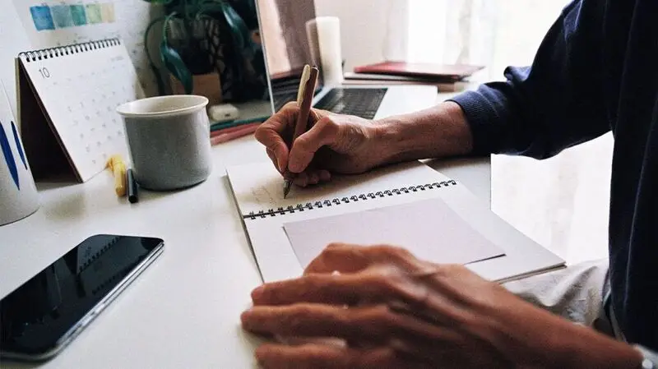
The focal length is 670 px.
**Question:** Find the depth of the desk calendar. (Unit: cm)
**Answer:** 67 centimeters

**Question:** Find the depth of the spiral notebook located at (374, 220). (Unit: cm)
**Answer:** 55 centimeters

**Question:** Find the depth of the stacked book located at (414, 75). (Unit: cm)
**Answer:** 108 centimeters

**Question:** Find the depth of the wooden pen located at (303, 115). (Unit: cm)
**Answer:** 66 centimeters

